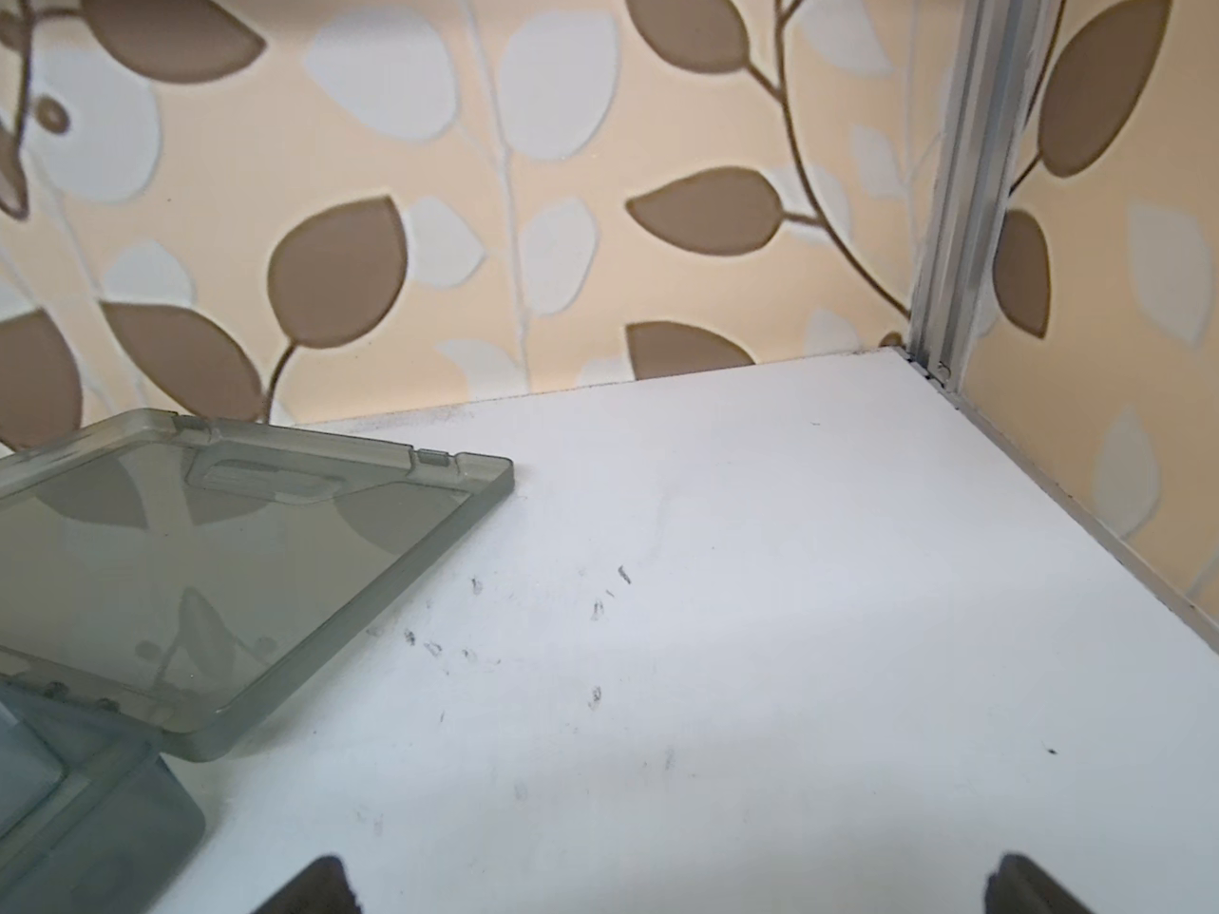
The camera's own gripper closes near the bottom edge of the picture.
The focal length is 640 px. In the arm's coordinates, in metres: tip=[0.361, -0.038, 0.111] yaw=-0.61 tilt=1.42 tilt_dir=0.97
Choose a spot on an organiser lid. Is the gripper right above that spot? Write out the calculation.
Organiser lid: pixel (152, 564)
Going straight down, the gripper lands: below the image
Offset right in the image ≈ -0.262 m
Offset up in the image ≈ 0.205 m
Image right, in the arm's axes = (cos(yaw), sin(yaw)) = (cos(-0.61), sin(-0.61)) = (0.820, -0.573)
Image up, in the arm's axes = (-sin(yaw), cos(yaw)) = (0.573, 0.820)
Move = offset right * image right + offset up * image up = -0.262 * (0.820, -0.573) + 0.205 * (0.573, 0.820) = (-0.097, 0.318) m
Goal = tip + move = (0.361, -0.038) + (-0.097, 0.318) = (0.264, 0.280) m
Distance to move = sqrt((-0.097)^2 + 0.318^2) = 0.332 m
Lined up (within 0.02 m)? 0.332 >= 0.02, so no
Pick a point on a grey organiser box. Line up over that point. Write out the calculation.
Grey organiser box: pixel (64, 617)
Going straight down, the gripper lands: below the image
Offset right in the image ≈ -0.279 m
Offset up in the image ≈ 0.170 m
Image right, in the arm's axes = (cos(yaw), sin(yaw)) = (cos(-0.61), sin(-0.61)) = (0.820, -0.573)
Image up, in the arm's axes = (-sin(yaw), cos(yaw)) = (0.573, 0.820)
Move = offset right * image right + offset up * image up = -0.279 * (0.820, -0.573) + 0.170 * (0.573, 0.820) = (-0.131, 0.299) m
Goal = tip + move = (0.361, -0.038) + (-0.131, 0.299) = (0.230, 0.261) m
Distance to move = sqrt((-0.131)^2 + 0.299^2) = 0.326 m
Lined up before moving (within 0.02 m)? 0.326 >= 0.02, so no
